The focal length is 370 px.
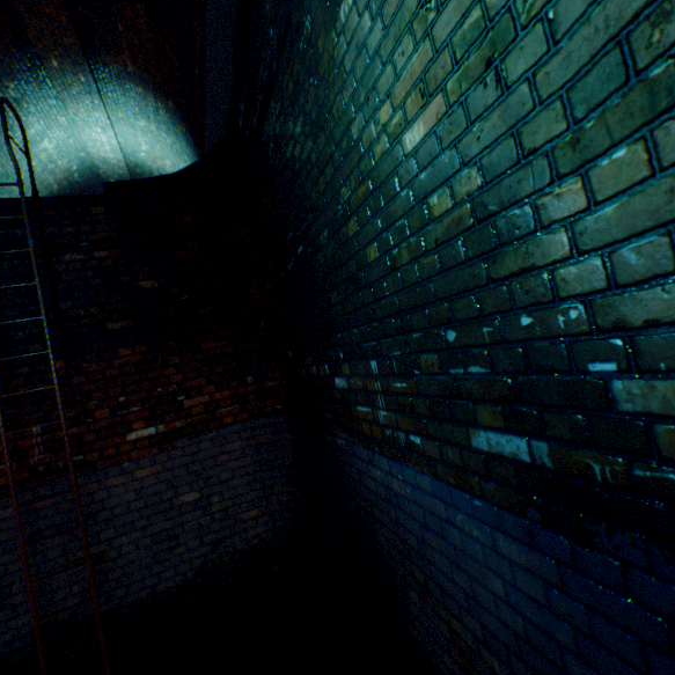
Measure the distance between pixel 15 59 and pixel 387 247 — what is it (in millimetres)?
9920

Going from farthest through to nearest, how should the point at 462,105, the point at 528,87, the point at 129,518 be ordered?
the point at 129,518 → the point at 462,105 → the point at 528,87

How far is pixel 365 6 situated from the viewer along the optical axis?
4.69ft

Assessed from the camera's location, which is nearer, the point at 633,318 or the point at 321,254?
the point at 633,318

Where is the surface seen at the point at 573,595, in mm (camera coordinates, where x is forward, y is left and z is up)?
(1081, -681, -740)

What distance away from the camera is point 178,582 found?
3.80 meters

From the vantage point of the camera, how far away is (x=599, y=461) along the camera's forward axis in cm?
92

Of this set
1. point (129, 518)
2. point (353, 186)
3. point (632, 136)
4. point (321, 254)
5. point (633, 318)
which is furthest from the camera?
point (129, 518)

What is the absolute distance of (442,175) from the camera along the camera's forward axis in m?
1.22

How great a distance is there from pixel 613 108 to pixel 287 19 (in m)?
2.21

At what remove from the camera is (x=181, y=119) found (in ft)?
27.2

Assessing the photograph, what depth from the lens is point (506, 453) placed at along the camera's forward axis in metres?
1.22

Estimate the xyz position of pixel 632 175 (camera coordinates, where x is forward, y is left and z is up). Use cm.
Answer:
(71, -58, 32)

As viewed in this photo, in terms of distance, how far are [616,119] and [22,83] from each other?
11120 millimetres

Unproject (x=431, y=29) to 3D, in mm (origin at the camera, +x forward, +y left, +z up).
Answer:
(1132, -298, 974)

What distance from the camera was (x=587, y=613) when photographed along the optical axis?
1.05m

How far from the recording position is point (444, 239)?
128cm

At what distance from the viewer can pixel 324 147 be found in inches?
81.0

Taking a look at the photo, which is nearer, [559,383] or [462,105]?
[559,383]

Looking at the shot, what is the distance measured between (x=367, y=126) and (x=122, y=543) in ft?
13.7

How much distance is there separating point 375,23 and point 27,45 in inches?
370

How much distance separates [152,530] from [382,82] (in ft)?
13.9

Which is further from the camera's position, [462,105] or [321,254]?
[321,254]
